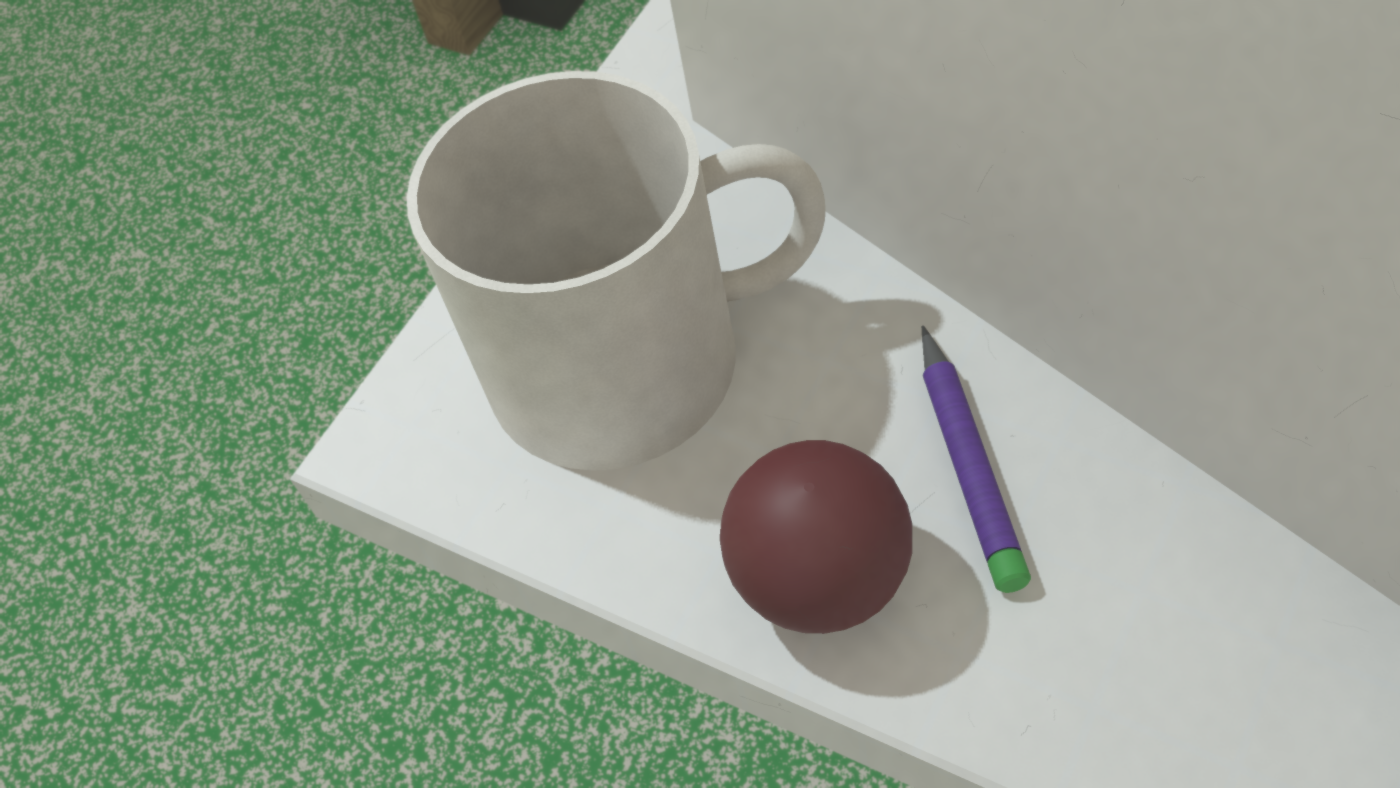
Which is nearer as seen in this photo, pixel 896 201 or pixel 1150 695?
pixel 1150 695

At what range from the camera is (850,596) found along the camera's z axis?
0.40 m

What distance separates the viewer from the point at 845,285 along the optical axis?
0.51m

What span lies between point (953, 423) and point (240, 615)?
37.62 inches

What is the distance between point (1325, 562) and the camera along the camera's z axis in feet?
1.39

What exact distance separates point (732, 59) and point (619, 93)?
0.242ft

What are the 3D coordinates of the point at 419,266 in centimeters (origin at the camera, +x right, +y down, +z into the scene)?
(-28.1, -12.8, 146.5)

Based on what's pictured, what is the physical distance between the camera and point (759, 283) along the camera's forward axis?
48.0 centimetres

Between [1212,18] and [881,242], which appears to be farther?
[881,242]

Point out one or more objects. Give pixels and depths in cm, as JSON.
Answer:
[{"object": "pen", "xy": [973, 470], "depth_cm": 44.5}]

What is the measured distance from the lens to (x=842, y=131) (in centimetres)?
48.1

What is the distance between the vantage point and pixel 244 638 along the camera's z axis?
125.1 centimetres

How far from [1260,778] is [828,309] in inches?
7.93

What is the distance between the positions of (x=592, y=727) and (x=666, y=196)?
0.77 meters

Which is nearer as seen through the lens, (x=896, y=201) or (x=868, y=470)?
(x=868, y=470)

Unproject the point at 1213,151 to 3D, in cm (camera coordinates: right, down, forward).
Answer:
(12.4, -5.9, 35.3)

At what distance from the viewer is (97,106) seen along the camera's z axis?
167.0 cm

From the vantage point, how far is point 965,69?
1.338 feet
